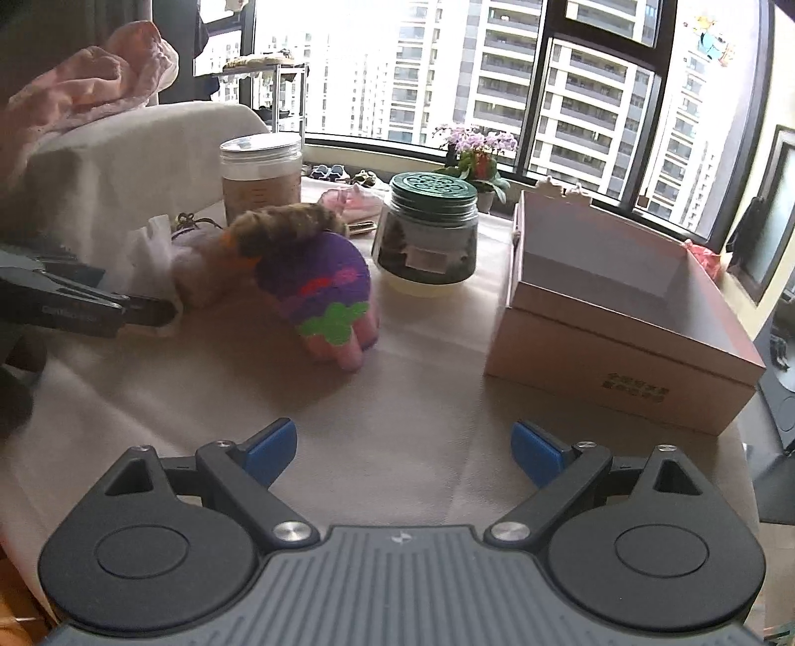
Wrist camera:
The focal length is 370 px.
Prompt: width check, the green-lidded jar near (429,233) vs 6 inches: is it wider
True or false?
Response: false

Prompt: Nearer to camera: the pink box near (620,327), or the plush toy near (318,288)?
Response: the pink box

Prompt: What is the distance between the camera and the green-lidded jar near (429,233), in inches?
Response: 9.9 inches

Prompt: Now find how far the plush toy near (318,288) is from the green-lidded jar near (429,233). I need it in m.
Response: 0.088 meters

